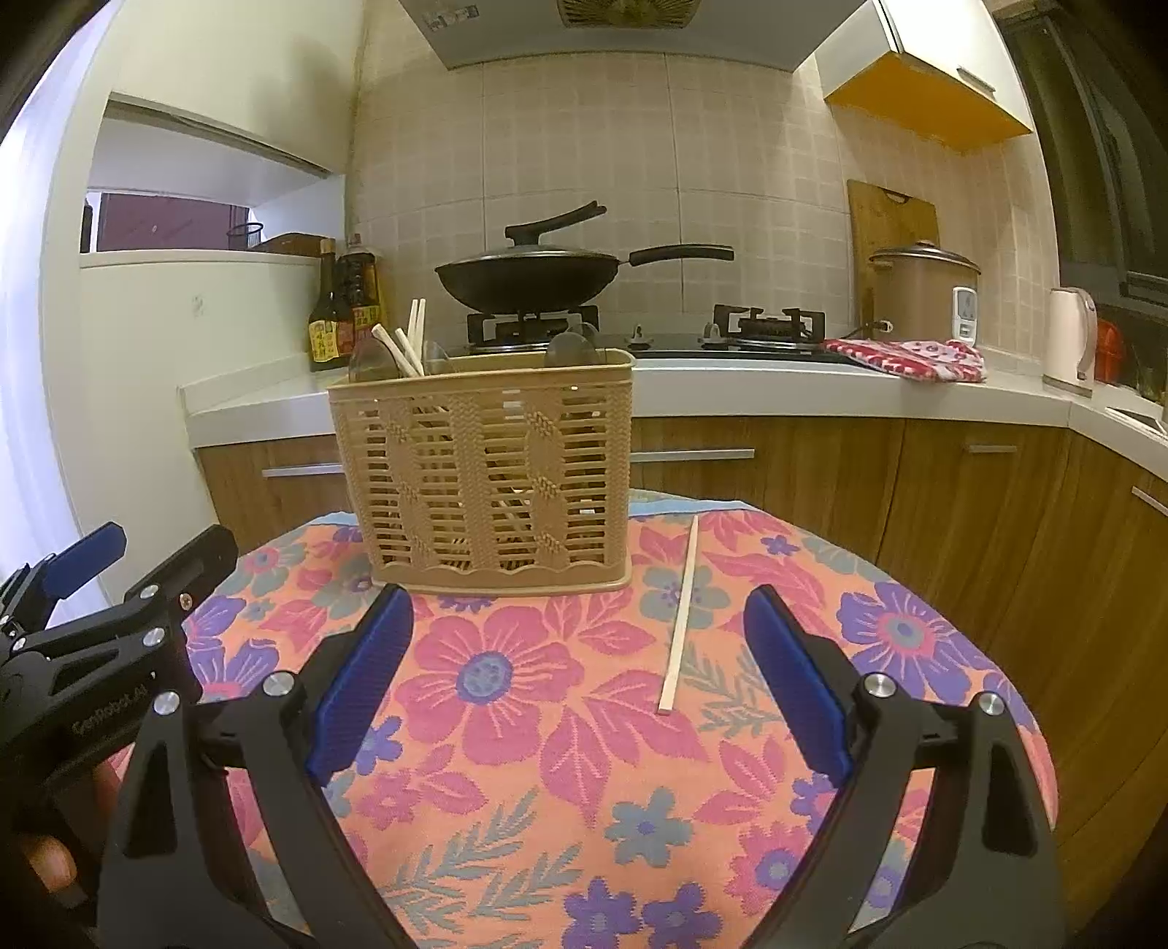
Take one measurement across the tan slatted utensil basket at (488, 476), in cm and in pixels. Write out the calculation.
Physical size ≈ 16.2 cm
Edge pixels: (480, 355), (490, 594)
Apparent size = √((490 - 480)² + (594 - 355)²) = 239 px
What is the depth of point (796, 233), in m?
0.888
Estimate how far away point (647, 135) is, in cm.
81.9
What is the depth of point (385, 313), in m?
0.947
